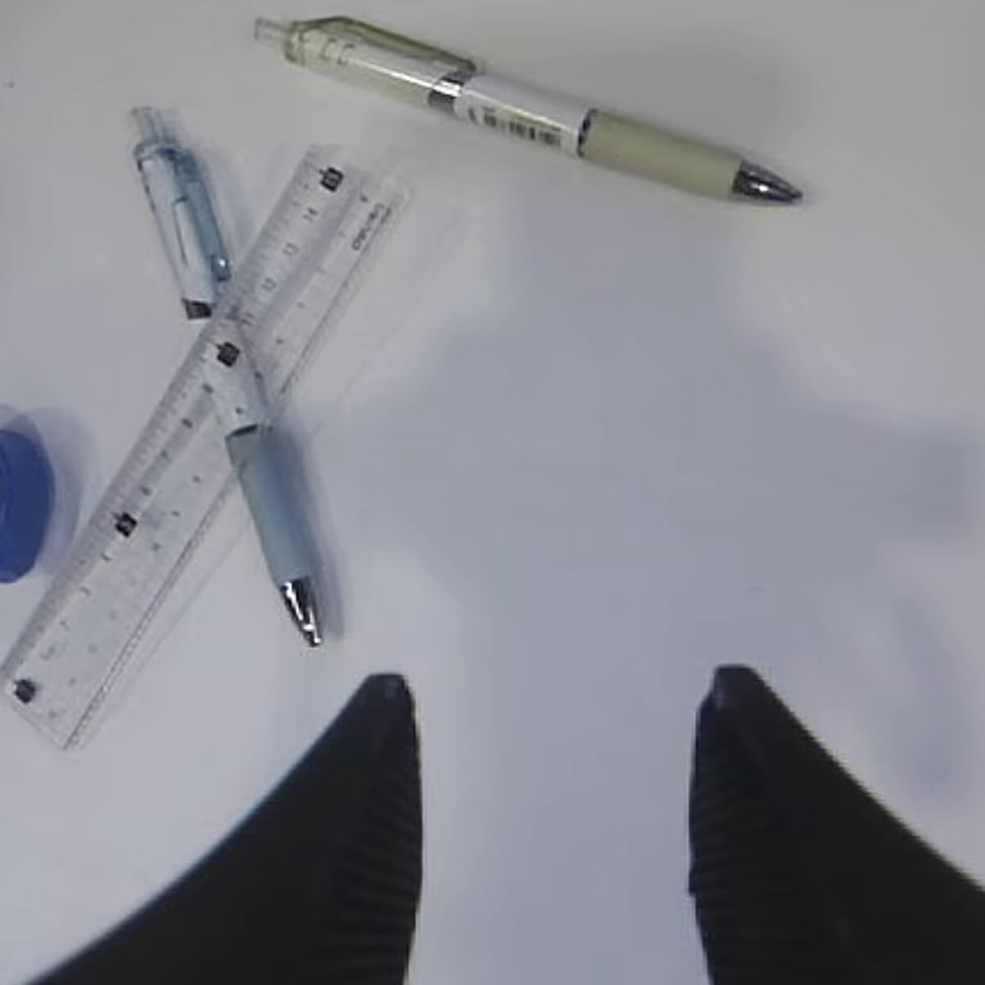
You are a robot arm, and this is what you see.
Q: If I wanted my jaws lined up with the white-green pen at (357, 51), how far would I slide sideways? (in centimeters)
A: Left by 4.4cm.
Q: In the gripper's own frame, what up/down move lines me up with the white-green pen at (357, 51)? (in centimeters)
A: Up by 5.0cm.
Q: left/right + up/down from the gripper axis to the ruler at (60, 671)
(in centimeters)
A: Left by 12.0cm, down by 9.2cm.
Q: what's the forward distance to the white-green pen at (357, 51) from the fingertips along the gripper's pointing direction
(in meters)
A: Approx. 0.207m.
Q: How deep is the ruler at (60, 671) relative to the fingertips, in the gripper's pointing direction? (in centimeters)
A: Approx. 14.2cm.
